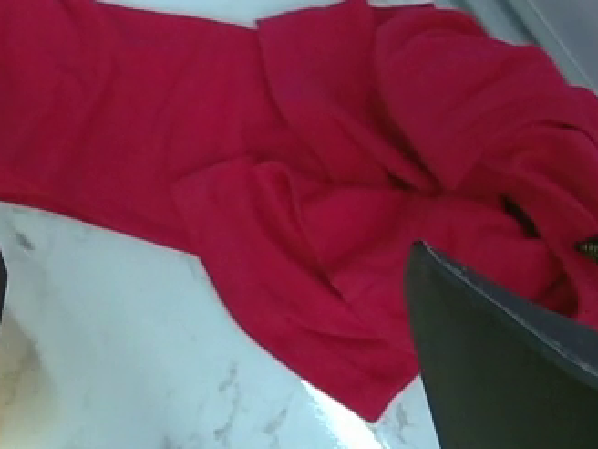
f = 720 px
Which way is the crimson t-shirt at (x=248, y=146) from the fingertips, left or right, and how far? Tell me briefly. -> Something like 1.0 inches to the right.
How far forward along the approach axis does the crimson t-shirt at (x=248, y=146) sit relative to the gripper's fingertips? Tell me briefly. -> The crimson t-shirt at (x=248, y=146): 7.3 inches.
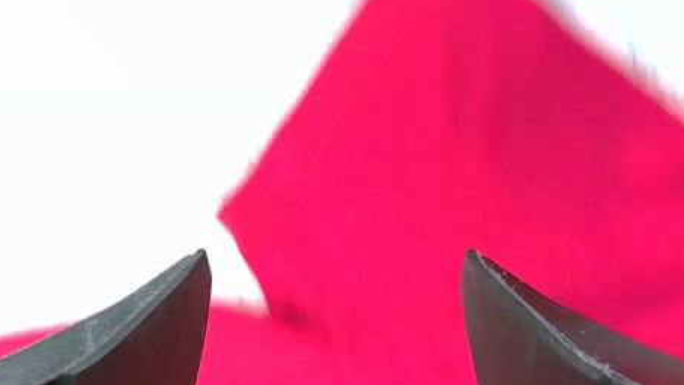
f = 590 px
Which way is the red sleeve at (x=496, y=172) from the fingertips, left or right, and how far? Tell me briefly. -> Something like 2.5 inches to the right.
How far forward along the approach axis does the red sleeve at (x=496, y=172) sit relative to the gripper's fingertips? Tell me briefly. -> The red sleeve at (x=496, y=172): 2.8 inches.
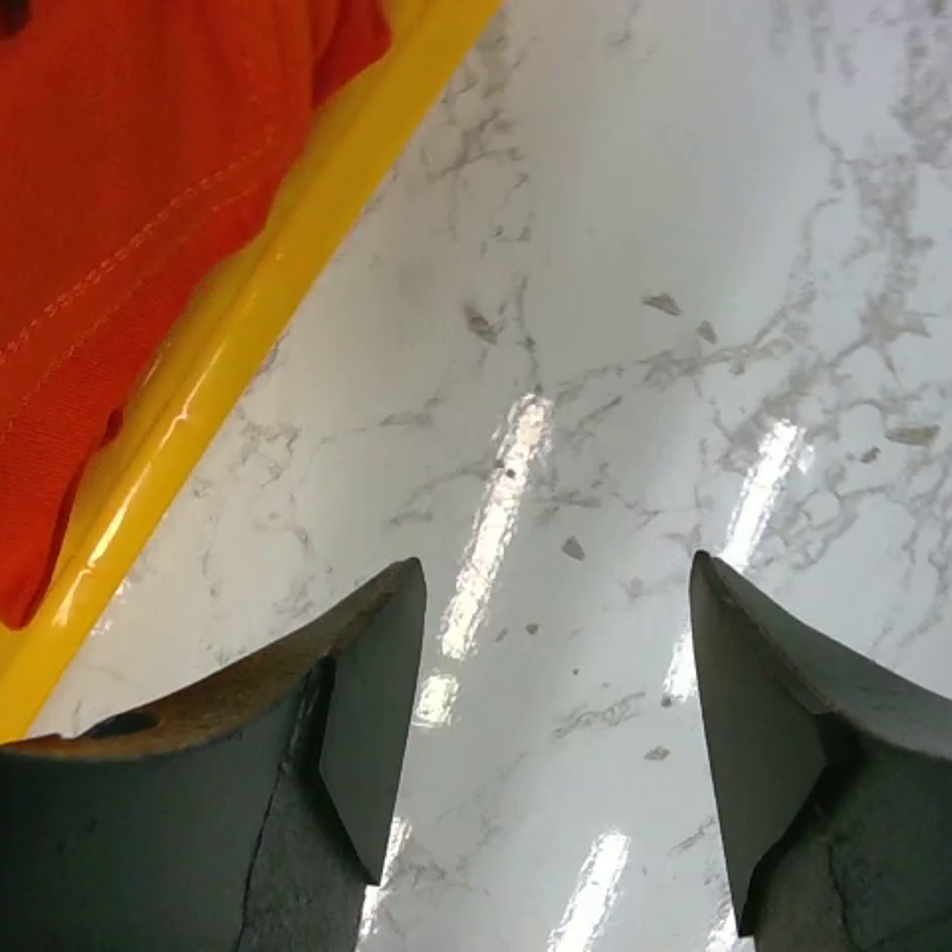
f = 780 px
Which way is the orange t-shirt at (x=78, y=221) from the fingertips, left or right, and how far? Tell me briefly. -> Something like 3.5 inches to the left.
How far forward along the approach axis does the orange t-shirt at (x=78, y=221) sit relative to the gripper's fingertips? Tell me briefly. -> The orange t-shirt at (x=78, y=221): 1.9 inches.
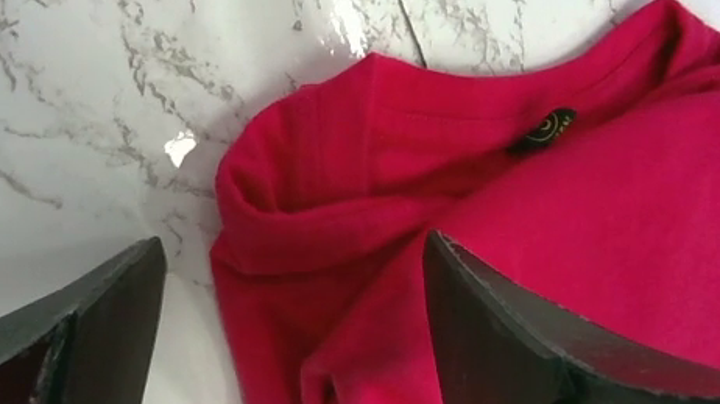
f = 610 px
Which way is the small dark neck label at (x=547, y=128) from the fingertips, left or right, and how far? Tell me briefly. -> Something like 3.3 inches to the right.
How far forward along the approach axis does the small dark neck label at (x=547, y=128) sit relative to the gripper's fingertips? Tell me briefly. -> The small dark neck label at (x=547, y=128): 2.2 inches.
